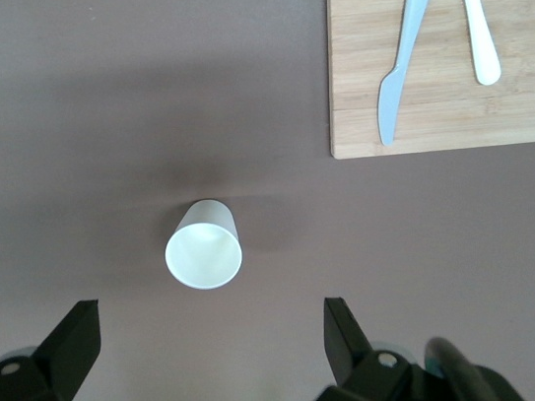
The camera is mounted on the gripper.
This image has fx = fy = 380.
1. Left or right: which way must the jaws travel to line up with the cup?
left
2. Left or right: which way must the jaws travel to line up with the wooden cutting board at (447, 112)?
right
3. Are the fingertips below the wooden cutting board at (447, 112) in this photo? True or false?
true
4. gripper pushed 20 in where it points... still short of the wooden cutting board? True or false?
false
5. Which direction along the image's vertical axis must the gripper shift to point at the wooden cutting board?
up
